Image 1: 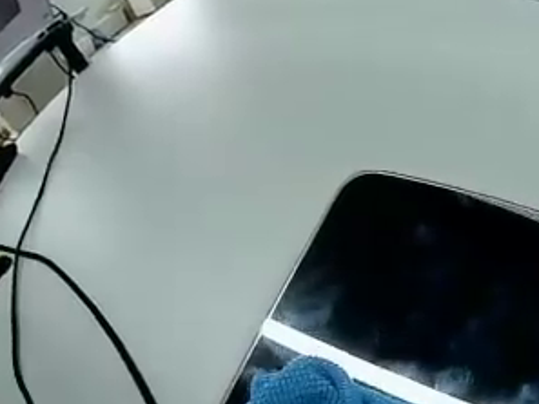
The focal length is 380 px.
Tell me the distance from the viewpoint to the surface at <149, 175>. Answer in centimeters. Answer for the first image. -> 27.0cm
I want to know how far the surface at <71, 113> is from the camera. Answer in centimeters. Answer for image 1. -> 46.3cm
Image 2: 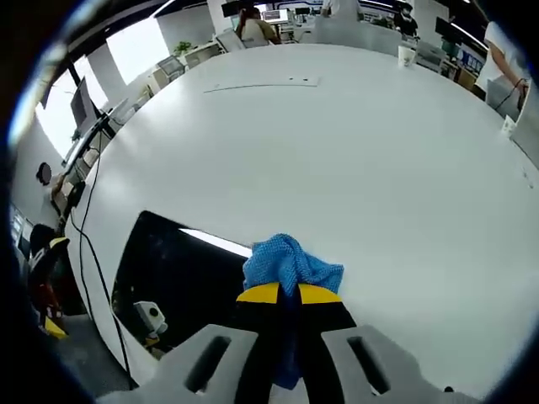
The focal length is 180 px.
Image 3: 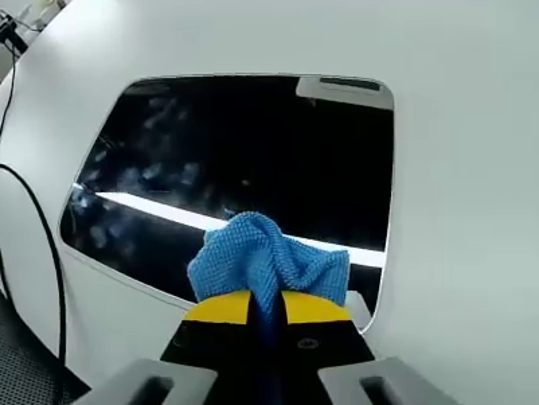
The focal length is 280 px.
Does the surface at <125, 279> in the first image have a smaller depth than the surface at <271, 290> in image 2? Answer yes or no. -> no
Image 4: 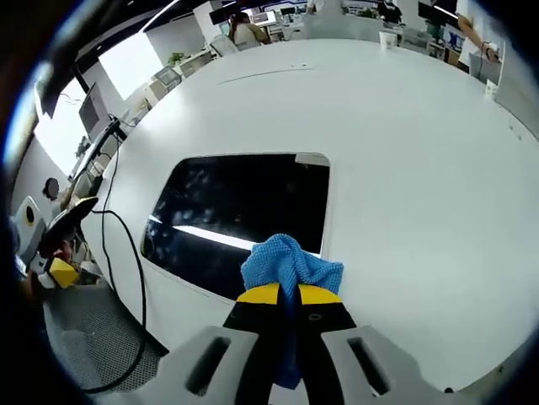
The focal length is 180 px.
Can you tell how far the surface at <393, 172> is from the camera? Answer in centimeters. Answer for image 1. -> 18.7cm
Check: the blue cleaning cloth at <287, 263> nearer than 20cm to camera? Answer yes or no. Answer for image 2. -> yes
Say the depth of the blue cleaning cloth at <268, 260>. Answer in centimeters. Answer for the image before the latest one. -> 11.5cm
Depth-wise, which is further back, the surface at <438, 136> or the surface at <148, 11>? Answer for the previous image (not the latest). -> the surface at <148, 11>
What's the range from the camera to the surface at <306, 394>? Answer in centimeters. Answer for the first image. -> 10.5cm
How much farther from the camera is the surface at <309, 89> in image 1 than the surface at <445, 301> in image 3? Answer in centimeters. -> 15.3cm
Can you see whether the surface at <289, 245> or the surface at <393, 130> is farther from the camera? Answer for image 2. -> the surface at <393, 130>
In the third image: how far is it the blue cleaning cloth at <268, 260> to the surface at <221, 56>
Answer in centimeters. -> 18.6cm
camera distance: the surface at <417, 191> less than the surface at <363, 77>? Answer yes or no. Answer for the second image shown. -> yes
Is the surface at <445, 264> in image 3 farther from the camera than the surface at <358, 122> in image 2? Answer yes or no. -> no
